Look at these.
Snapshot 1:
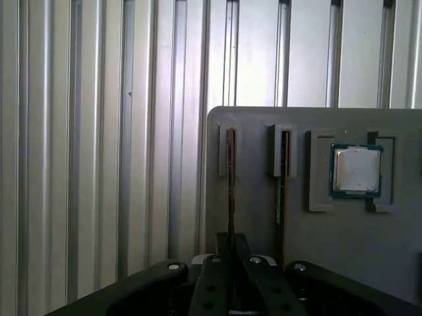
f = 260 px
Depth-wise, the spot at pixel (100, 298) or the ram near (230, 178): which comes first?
The spot at pixel (100, 298), I think.

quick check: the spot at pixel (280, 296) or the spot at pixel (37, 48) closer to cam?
Should be the spot at pixel (280, 296).

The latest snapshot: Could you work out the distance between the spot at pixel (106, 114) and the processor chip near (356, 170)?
Close to 18.7 cm.

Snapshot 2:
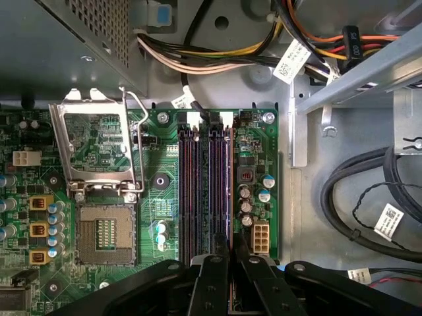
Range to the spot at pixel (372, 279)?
I'd say 18.9 cm.

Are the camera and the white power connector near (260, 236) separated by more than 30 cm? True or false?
False.

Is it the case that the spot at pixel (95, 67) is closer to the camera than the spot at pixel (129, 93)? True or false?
True.

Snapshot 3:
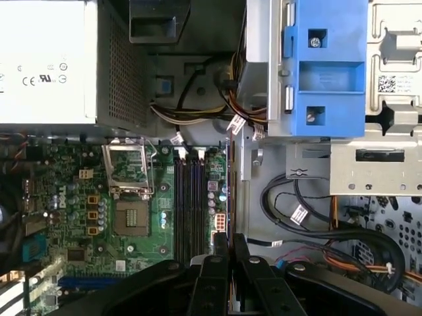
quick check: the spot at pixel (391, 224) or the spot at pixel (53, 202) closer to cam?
The spot at pixel (391, 224), I think.

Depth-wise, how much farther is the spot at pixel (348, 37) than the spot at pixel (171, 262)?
3.4 cm farther.

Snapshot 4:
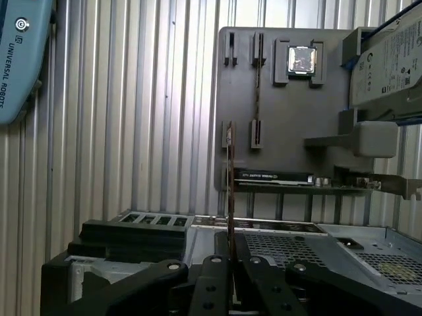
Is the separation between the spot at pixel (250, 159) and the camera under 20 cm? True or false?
False.

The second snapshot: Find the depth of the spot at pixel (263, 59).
About 17.5 cm from the camera.

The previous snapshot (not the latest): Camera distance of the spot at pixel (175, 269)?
About 10.4 cm from the camera.

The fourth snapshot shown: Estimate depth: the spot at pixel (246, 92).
33.8 cm from the camera.

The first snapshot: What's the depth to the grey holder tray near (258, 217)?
Its depth is about 19.3 cm.

